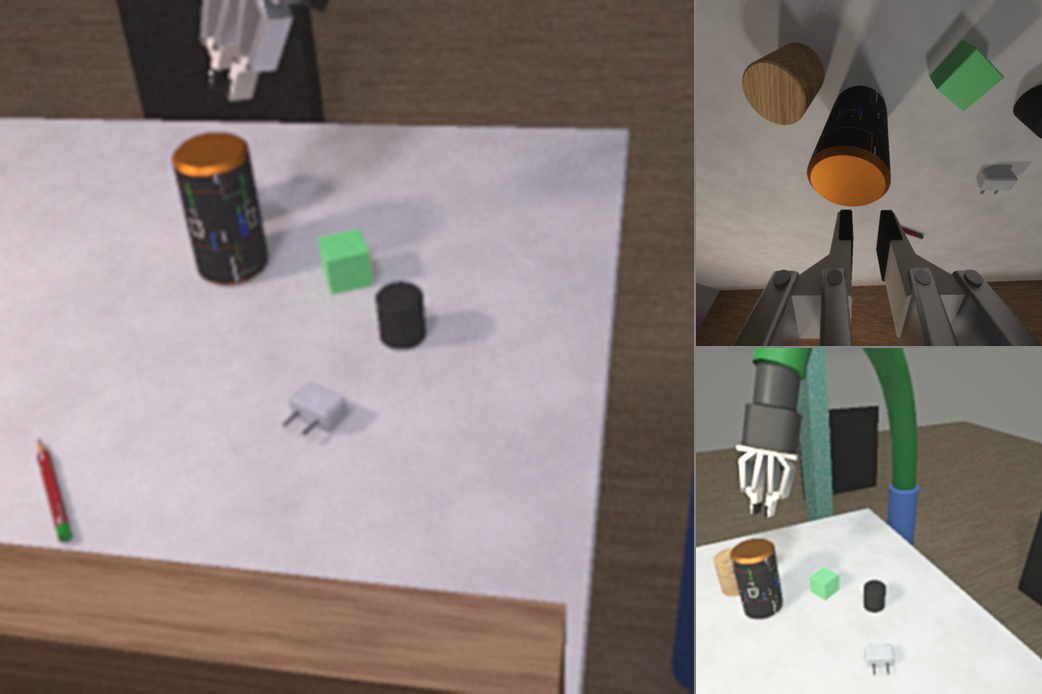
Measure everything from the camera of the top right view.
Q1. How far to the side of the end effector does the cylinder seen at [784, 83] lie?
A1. 2.2 in left.

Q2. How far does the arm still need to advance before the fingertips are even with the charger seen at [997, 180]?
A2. 5.8 in.

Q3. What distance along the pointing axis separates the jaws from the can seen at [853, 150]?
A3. 1.8 in.

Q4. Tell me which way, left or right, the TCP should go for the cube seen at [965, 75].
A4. Right.

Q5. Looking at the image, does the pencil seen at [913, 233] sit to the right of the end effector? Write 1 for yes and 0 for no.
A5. 1

